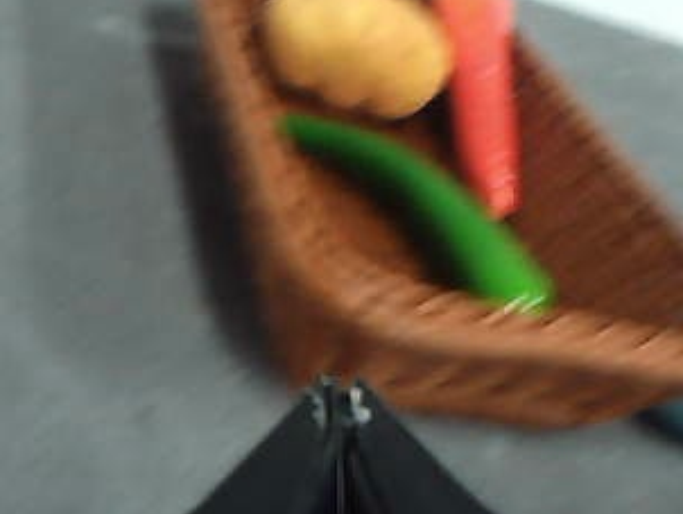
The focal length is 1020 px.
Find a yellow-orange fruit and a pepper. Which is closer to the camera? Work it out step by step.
Yellow-orange fruit: at (358, 44), depth ≈ 46.5 cm
Pepper: at (426, 209), depth ≈ 40.9 cm
Depths: 40.9 < 46.5
Closer: pepper
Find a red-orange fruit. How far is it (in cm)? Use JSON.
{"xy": [482, 91], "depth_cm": 48.8}
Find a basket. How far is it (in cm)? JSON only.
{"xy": [595, 286], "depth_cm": 42.5}
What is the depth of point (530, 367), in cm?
31.9
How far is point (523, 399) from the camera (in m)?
0.346
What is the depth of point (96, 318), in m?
0.329
